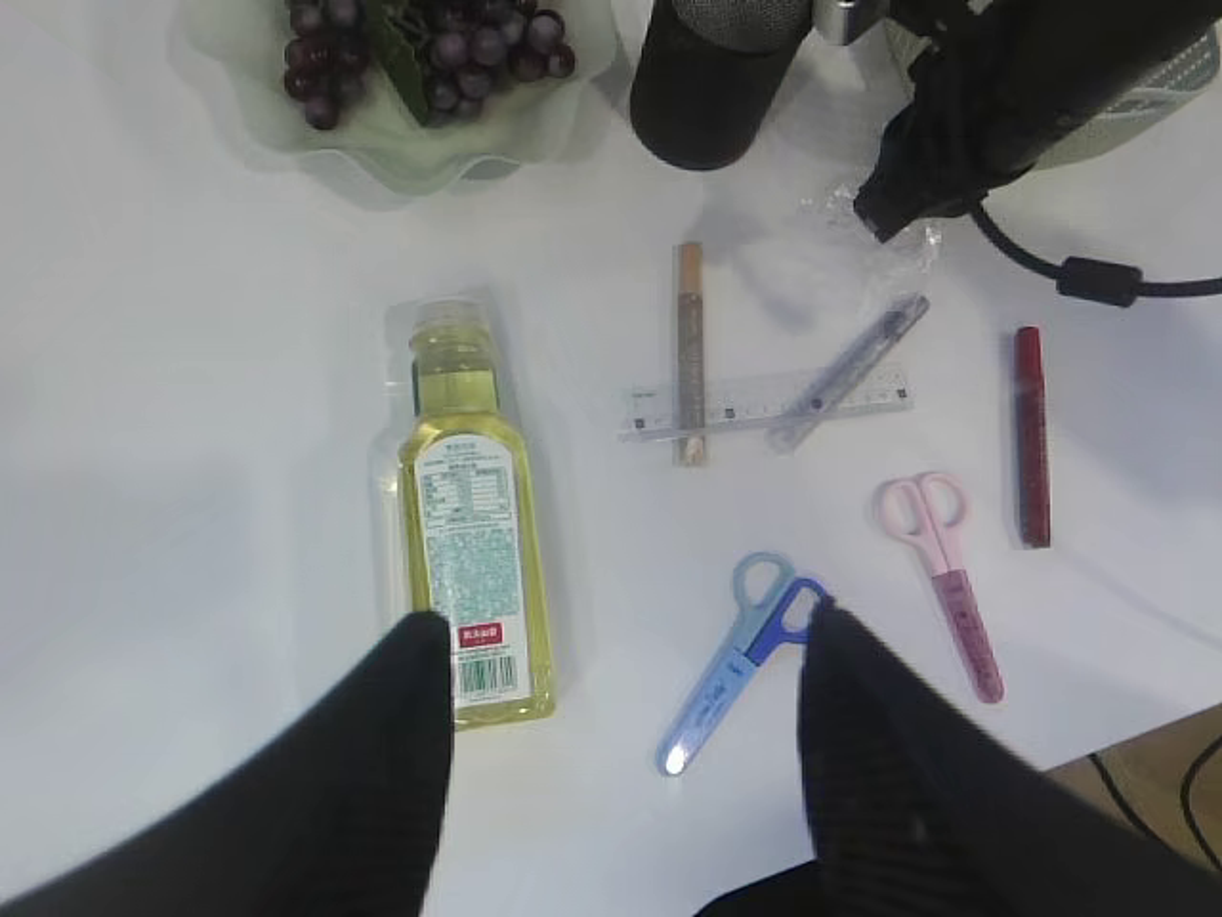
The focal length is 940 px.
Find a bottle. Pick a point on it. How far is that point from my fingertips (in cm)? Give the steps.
Where the fingertips would meet: pixel (630, 674), depth: about 12.0 cm
Bottle: pixel (468, 501), depth: about 41.5 cm
Ahead = object depth - fingertip depth = 41.5 - 12.0 = 29.5 cm
Right of the fingertips: about -6.6 cm
Down from the fingertips: about 0.1 cm
Straight-line distance = sqrt(ahead^2 + right^2 + down^2) = sqrt(29.5^2 + (-6.6)^2 + 0.1^2) = 30.2 cm
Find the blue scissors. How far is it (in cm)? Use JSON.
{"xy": [760, 631], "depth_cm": 47.6}
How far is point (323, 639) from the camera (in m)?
0.448
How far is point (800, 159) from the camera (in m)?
0.571
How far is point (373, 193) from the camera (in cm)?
52.1
